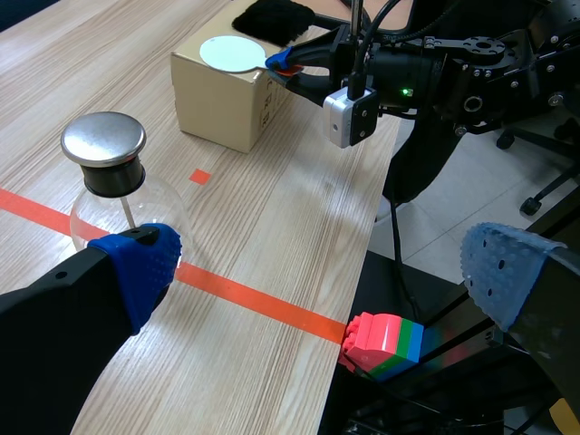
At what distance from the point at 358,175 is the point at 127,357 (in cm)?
32.2

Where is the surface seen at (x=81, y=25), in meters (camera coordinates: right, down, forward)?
(-0.332, -0.313, 0.552)

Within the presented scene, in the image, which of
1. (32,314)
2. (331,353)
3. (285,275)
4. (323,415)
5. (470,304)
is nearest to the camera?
(32,314)

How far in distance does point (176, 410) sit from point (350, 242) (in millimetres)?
230

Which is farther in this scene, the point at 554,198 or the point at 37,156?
the point at 554,198

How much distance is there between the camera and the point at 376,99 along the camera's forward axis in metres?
0.297

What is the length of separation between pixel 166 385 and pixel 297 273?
154mm

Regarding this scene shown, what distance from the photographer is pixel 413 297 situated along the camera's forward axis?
1.971 ft

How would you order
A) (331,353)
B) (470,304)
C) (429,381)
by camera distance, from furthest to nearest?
(331,353) → (429,381) → (470,304)

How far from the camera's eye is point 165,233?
0.103 metres

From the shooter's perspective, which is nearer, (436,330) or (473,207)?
(436,330)

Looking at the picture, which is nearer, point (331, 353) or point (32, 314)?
point (32, 314)

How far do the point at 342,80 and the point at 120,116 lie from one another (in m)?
0.204

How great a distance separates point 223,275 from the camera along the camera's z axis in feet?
1.141

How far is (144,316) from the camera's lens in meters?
0.095

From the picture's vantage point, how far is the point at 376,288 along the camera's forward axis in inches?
23.60

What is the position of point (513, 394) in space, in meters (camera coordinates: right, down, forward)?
(0.144, 0.110, 0.229)

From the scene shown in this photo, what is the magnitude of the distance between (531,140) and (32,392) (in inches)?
79.76

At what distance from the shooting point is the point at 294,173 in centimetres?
43.7

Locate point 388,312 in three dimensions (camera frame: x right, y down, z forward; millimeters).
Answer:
(157, 144, 586)

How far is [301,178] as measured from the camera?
1.423 feet

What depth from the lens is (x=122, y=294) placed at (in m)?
0.086

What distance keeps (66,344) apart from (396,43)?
0.349 m
